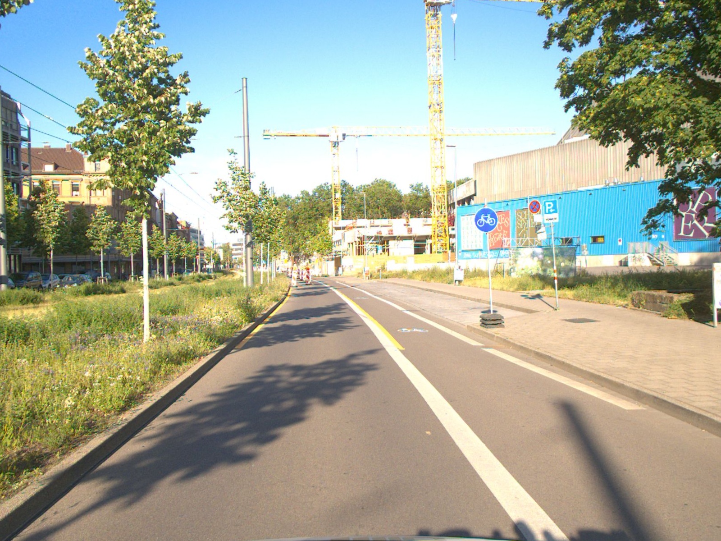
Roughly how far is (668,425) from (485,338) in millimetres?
8861

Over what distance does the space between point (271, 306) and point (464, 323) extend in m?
8.18

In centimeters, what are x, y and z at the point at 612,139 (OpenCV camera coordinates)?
(712, -354, 2065)

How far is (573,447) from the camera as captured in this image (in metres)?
6.31

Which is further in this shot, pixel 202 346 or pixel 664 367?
pixel 202 346

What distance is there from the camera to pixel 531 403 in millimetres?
8278

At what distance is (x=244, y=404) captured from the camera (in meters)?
8.14

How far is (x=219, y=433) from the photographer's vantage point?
668 cm

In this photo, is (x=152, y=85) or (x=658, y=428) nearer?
(x=658, y=428)

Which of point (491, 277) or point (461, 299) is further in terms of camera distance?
point (491, 277)

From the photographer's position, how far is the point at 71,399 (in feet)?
22.5

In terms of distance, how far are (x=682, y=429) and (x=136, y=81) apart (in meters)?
10.6

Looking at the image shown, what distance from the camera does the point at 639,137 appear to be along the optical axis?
67.3 ft

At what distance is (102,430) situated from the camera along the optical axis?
6.29m

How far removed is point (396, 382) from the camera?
382 inches

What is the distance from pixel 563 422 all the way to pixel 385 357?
532cm

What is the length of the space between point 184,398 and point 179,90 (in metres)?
7.19

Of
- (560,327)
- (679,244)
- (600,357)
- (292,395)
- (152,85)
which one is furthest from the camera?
(679,244)

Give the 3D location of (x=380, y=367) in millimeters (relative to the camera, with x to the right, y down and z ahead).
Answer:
(300, 1419, 11214)

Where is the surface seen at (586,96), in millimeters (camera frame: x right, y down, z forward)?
(6497, -4773, 21040)

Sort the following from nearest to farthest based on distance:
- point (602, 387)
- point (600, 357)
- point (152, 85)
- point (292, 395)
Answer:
point (292, 395)
point (602, 387)
point (600, 357)
point (152, 85)

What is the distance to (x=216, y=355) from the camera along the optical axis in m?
11.8

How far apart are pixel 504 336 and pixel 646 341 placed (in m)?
3.33
